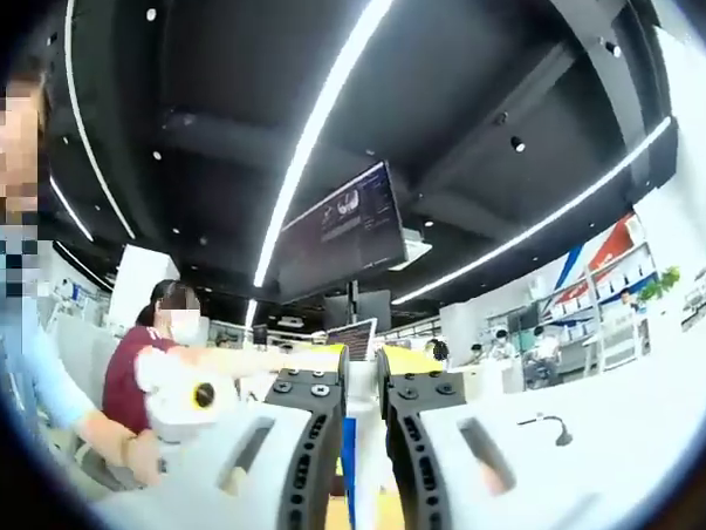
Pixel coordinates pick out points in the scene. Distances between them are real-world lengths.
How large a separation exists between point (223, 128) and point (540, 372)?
5.649 metres

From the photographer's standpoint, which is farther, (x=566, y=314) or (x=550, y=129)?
(x=566, y=314)

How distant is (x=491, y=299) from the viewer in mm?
5383

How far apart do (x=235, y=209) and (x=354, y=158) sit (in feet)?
6.405

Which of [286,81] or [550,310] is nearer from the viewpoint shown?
[286,81]

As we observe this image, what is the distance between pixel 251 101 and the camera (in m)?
1.965

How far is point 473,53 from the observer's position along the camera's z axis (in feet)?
4.707

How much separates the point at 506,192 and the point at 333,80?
2.770 metres

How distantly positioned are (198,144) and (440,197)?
3.233 m

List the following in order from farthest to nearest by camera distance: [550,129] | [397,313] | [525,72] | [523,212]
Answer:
[397,313] > [523,212] > [550,129] > [525,72]

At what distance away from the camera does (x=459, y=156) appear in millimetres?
2421

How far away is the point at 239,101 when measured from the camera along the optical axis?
1941mm

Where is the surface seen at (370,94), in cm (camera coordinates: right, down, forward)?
(16.2, -163.0, 197.7)

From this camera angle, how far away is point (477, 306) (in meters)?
5.629

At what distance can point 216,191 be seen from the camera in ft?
10.072

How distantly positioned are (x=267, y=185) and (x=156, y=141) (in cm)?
176.2

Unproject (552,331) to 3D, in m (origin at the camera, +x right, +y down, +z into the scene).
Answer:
(4.053, 1.492, 3.770)

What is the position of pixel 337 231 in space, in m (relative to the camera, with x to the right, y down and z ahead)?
(-0.054, -0.119, 0.875)

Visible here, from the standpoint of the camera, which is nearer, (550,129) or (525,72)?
(525,72)

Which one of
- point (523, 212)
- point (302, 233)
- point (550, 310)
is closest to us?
point (302, 233)

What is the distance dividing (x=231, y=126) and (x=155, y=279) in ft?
11.455

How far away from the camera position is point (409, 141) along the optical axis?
8.096 ft

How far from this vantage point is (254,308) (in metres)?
5.917
